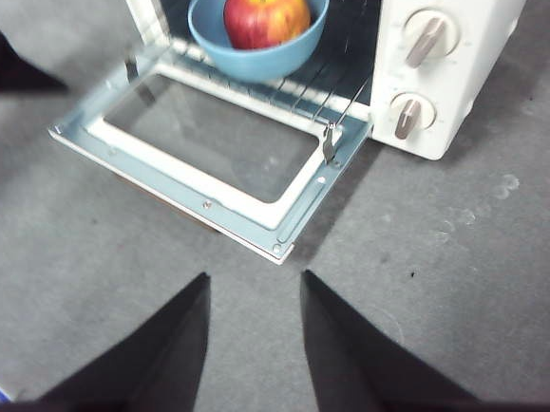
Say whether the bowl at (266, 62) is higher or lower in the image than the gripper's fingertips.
higher
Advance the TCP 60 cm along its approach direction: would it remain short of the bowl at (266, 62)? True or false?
false
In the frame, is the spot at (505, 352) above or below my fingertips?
below
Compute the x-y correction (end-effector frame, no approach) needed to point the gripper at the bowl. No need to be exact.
right 1 cm, up 4 cm
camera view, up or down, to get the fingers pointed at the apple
up
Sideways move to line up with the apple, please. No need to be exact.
right 1 cm
